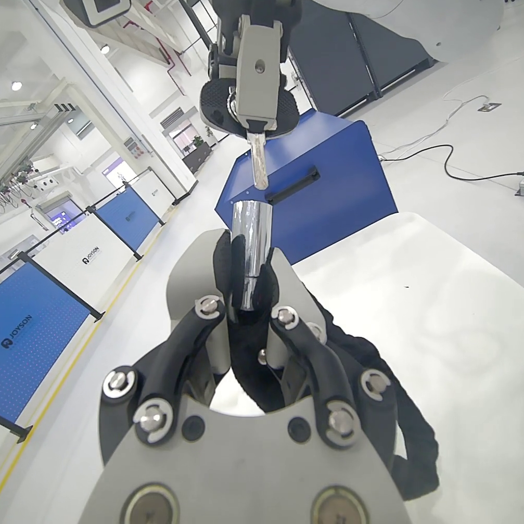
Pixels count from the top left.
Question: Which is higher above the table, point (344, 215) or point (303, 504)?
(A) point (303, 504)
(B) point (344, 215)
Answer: A

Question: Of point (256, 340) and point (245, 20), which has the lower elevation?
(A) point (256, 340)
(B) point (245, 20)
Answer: A

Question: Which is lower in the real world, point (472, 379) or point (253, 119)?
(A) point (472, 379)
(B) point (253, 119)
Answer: A

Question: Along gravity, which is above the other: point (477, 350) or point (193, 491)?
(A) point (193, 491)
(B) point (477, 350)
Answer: A

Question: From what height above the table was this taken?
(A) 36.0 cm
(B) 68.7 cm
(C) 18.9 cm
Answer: A

